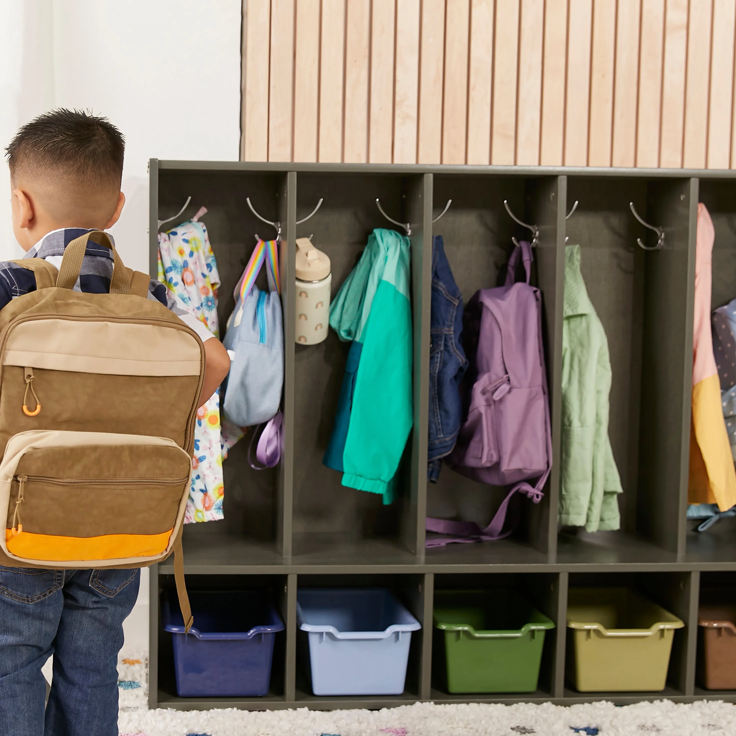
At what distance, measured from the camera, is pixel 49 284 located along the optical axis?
1630mm

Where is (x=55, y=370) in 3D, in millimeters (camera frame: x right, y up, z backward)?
(-505, -5, -1561)

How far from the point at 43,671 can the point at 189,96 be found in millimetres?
1668

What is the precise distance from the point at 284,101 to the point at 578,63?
92 centimetres

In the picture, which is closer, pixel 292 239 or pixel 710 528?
pixel 292 239

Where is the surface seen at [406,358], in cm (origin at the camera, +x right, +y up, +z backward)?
(11, 2, -267)

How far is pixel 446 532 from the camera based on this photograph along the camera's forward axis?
2909 mm

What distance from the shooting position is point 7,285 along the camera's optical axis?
161 centimetres

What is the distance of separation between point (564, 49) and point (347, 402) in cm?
129

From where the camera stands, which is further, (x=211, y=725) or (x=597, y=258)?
(x=597, y=258)

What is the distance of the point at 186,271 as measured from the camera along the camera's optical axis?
2.66 m

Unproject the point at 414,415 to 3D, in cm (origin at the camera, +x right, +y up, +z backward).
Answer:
(13, -13, -267)

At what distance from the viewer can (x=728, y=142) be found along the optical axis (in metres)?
3.04

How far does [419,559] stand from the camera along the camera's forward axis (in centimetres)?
261

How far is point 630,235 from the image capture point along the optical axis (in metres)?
3.01

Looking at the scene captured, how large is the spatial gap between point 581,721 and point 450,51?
77.3 inches

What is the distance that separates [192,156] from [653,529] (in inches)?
69.9

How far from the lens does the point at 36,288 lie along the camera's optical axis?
1.63 metres

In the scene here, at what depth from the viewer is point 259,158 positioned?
9.53ft

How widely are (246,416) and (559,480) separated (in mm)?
884
